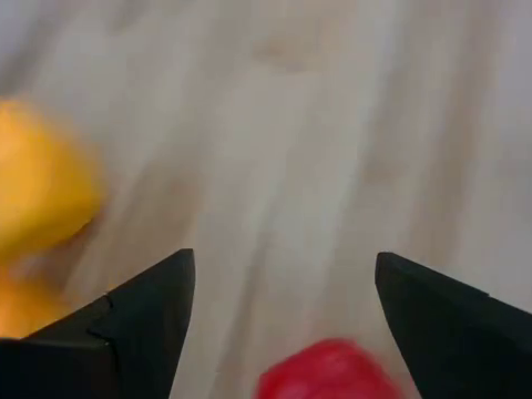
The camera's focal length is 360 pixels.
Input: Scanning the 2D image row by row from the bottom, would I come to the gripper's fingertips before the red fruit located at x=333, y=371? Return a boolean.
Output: False.
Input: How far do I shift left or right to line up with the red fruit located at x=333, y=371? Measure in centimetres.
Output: Just about 2.8 centimetres to the right.
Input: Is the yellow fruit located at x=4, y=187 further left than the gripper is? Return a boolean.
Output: True
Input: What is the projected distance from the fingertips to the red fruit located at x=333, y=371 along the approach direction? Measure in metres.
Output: Around 0.036 metres forward.
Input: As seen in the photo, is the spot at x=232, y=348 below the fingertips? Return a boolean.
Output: True.
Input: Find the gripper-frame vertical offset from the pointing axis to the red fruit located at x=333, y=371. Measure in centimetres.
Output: Move 7.8 centimetres down.
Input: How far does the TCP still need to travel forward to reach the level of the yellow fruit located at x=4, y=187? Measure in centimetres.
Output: 5.9 centimetres or so.
